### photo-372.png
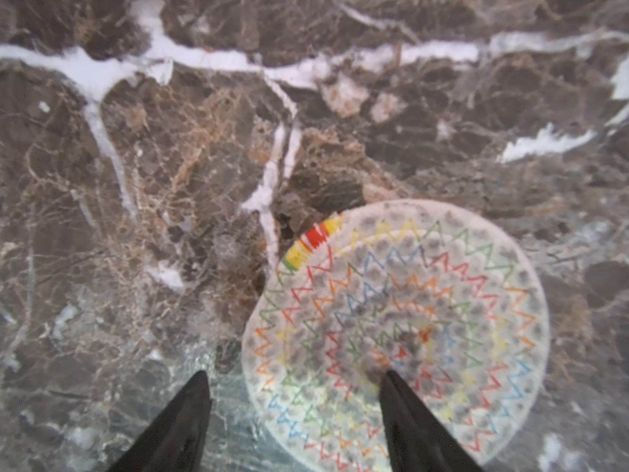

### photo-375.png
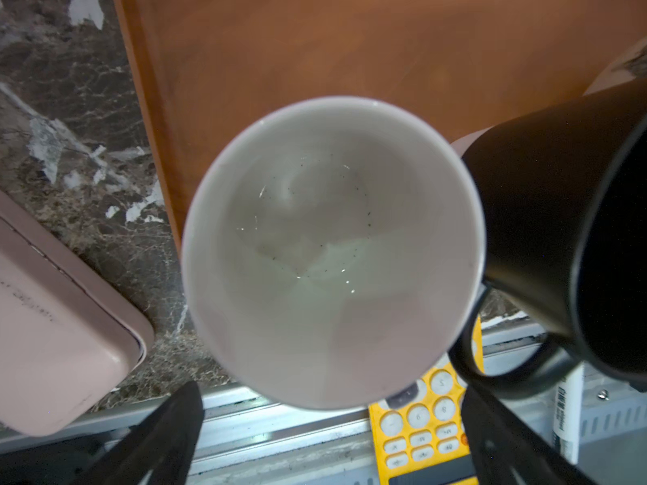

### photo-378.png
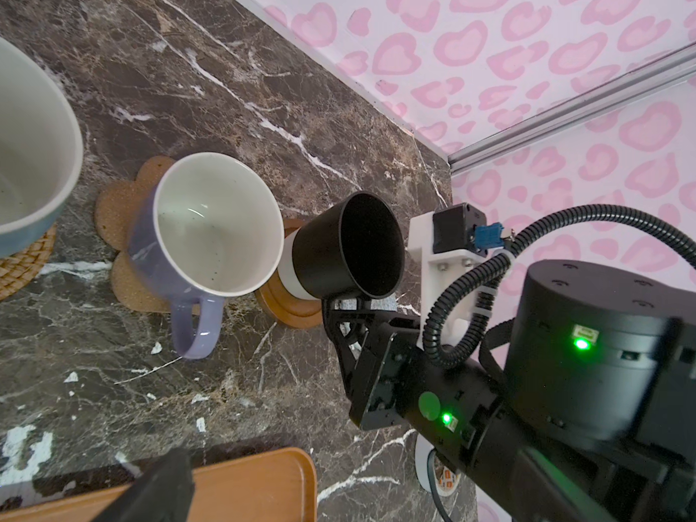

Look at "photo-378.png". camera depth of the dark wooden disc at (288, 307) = 342 millimeters
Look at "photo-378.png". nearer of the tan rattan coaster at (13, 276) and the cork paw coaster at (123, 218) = the tan rattan coaster
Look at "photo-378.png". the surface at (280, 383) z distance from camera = 329 millimeters
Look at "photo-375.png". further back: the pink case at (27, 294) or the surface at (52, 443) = the surface at (52, 443)
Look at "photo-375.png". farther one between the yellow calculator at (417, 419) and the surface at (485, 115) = the yellow calculator at (417, 419)
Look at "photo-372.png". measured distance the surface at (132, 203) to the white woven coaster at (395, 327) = 101 millimeters
